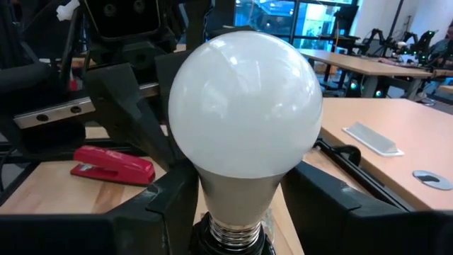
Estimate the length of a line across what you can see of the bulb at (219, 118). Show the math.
True size ≈ 4.9 cm
Opposite edges: (172, 86), (292, 167)
Apparent size = √((292 - 172)² + (167 - 86)²) = 145 px
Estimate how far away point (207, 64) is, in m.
0.072
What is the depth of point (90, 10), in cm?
14.9
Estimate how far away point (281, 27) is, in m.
4.580
